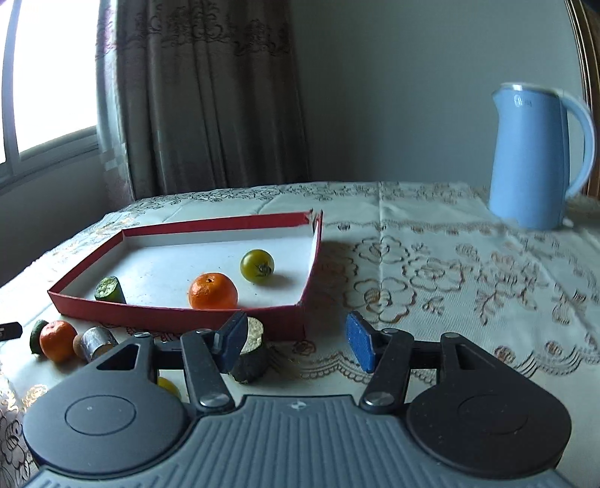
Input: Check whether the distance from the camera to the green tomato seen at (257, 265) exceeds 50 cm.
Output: no
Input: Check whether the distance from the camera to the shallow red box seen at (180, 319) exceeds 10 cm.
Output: yes
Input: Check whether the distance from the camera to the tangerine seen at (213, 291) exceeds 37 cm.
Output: no
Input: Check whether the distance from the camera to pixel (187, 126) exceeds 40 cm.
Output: yes
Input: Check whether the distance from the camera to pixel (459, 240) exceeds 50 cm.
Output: no
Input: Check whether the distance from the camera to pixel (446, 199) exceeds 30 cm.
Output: yes
